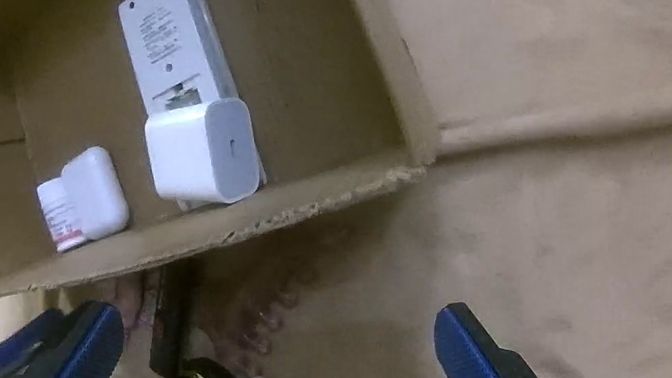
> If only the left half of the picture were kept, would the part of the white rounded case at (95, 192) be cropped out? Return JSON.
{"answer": "no"}
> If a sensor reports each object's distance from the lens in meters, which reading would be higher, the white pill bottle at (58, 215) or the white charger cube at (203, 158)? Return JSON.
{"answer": "the white pill bottle"}
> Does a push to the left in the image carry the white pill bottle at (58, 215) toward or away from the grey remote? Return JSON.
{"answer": "away from"}
